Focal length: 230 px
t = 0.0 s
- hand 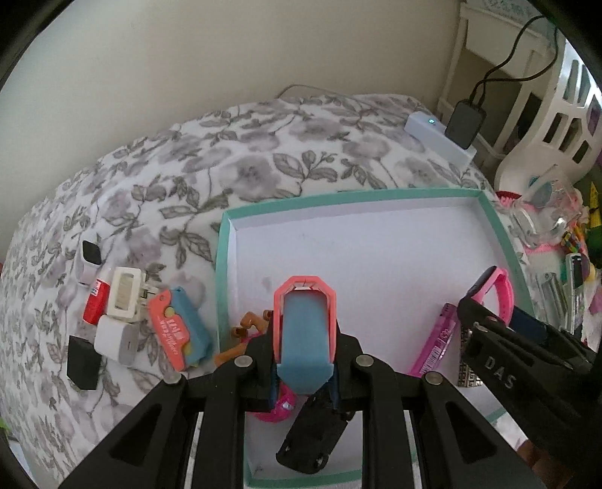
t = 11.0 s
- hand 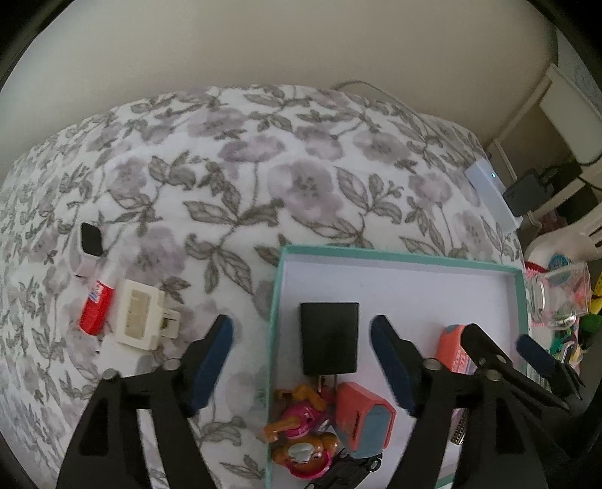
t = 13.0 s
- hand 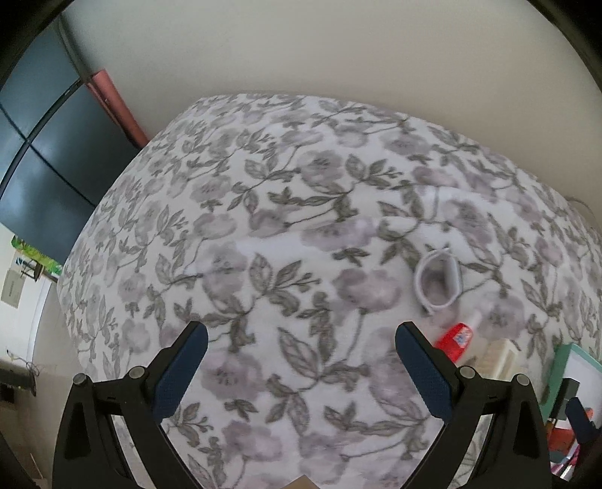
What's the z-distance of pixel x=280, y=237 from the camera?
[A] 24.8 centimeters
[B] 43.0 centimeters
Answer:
A
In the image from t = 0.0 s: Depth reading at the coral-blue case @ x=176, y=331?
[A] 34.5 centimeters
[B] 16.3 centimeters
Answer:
B
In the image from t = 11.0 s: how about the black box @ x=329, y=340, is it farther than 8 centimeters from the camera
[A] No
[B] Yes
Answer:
B
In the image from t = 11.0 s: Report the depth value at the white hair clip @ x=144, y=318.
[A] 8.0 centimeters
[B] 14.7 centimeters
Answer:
B
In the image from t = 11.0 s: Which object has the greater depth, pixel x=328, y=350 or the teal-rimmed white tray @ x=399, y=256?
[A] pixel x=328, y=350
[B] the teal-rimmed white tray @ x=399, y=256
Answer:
B
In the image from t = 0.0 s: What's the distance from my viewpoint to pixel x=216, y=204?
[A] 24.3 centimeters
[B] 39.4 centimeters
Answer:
A
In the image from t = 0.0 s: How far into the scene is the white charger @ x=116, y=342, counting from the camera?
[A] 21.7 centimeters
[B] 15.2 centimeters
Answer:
B
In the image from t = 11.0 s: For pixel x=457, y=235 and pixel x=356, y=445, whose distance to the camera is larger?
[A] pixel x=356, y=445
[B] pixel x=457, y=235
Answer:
B
